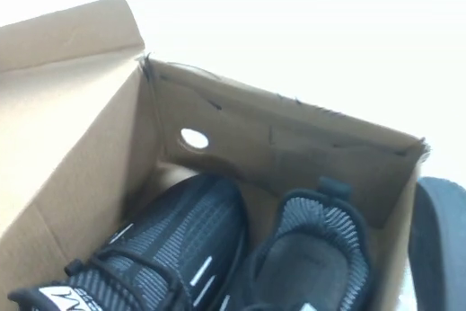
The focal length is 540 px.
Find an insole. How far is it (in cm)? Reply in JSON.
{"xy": [304, 270], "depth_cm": 34.3}
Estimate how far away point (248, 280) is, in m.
0.348
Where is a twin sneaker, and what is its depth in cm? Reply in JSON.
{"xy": [176, 259], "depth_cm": 35.1}
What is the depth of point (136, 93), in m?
0.378
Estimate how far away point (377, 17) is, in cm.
63.2
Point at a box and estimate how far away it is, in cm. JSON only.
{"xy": [84, 119], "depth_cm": 33.8}
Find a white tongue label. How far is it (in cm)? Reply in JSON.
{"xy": [66, 297], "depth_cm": 29.0}
